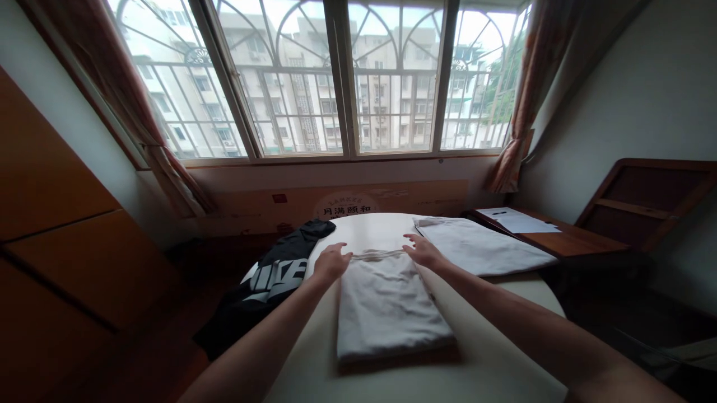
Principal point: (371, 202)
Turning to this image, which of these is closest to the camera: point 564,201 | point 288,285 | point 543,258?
point 288,285

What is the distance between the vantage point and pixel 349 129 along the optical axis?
1.351 metres

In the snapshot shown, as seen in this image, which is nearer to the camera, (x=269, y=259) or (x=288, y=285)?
(x=288, y=285)

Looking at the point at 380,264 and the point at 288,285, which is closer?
the point at 288,285

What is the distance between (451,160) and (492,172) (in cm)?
43.8

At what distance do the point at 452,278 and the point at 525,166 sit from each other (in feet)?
6.170

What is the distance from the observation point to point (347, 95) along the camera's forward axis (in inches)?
48.67

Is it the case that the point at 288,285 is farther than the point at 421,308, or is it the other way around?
the point at 288,285

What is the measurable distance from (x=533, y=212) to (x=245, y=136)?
2.423m

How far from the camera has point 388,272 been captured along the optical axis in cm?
46.9

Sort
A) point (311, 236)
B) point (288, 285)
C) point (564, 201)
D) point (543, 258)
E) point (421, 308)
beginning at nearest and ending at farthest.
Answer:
point (421, 308)
point (288, 285)
point (543, 258)
point (311, 236)
point (564, 201)

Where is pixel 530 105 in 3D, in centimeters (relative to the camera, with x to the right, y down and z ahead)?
(116.3, -94.1, 130.7)

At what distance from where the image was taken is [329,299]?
1.339 feet

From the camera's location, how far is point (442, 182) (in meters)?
1.672

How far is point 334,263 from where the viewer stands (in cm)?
40.4

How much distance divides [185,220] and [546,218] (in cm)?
268.8

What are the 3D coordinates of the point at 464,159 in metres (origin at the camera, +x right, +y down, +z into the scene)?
(0.837, -0.515, 1.607)

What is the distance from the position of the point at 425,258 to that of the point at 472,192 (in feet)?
5.211

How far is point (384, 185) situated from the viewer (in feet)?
5.337

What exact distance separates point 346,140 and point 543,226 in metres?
1.598

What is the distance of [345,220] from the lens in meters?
1.570

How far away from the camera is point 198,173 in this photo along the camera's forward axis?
1.282m

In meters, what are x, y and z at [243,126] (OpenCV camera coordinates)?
(-0.890, -0.700, 1.242)
